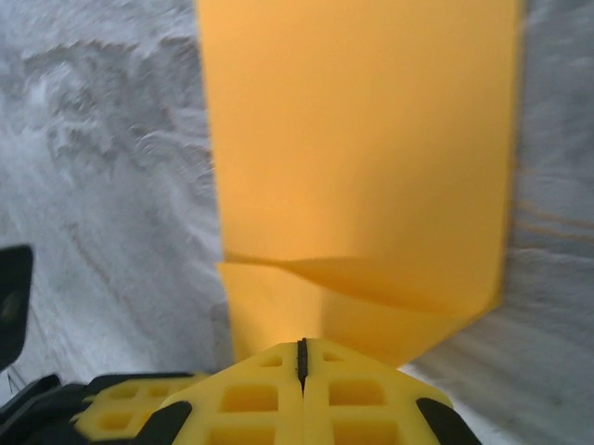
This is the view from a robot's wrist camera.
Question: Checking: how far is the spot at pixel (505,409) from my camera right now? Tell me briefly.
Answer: About 8.1 cm from the camera.

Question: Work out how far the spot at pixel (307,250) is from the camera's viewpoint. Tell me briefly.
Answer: It's about 11.1 cm away.

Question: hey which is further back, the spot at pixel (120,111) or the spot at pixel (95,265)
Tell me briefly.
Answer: Looks like the spot at pixel (95,265).

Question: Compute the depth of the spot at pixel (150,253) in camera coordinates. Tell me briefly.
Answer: About 17.8 cm.

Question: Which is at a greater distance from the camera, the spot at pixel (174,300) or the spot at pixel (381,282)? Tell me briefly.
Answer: The spot at pixel (174,300) is the farther one.

